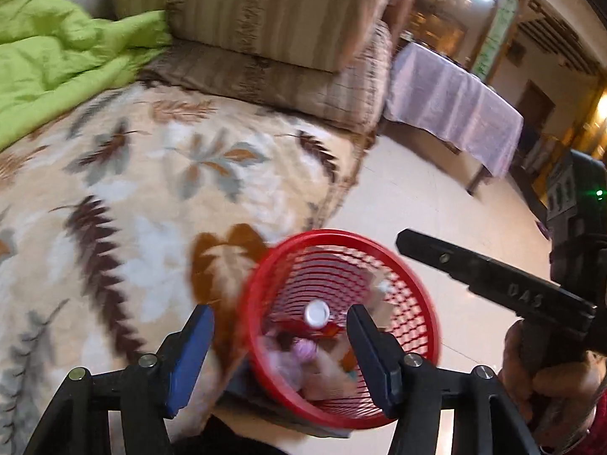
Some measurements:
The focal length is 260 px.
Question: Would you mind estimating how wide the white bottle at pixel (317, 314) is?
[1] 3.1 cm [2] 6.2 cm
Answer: [1] 3.1 cm

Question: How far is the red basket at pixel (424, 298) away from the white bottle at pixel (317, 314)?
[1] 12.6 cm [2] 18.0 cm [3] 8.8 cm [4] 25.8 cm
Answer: [1] 12.6 cm

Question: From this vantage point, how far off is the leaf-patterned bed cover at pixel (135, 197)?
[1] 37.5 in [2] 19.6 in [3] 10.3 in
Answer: [3] 10.3 in

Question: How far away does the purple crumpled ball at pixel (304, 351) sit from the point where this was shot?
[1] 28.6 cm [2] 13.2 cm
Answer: [1] 28.6 cm

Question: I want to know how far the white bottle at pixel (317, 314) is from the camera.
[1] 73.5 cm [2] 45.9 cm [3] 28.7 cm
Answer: [3] 28.7 cm

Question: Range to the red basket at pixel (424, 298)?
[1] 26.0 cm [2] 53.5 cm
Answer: [1] 26.0 cm

